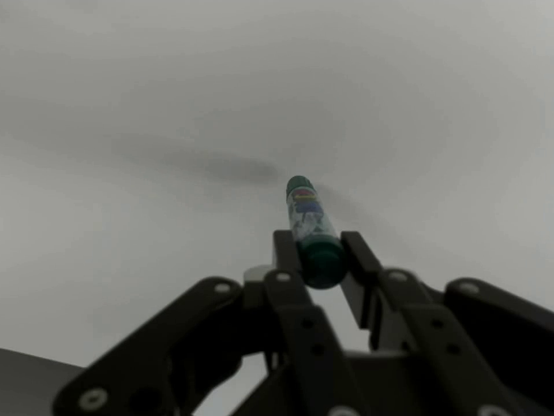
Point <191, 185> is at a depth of 28.4 centimeters.
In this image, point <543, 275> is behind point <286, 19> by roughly 8.2 centimeters.
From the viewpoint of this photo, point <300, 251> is 15.7 centimeters away.
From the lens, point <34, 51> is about 24.3 centimeters away.
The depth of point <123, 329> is 33.8 centimeters.
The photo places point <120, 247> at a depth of 30.3 centimeters.
